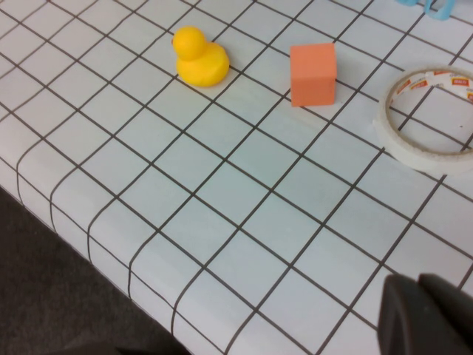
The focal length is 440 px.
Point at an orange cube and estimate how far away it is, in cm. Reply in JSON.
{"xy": [312, 61], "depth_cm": 35.9}
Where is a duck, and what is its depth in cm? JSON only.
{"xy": [202, 64], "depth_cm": 39.4}
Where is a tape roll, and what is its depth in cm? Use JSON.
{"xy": [455, 79], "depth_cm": 36.6}
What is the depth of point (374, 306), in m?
0.300
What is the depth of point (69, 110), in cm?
41.3
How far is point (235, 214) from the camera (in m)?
0.344
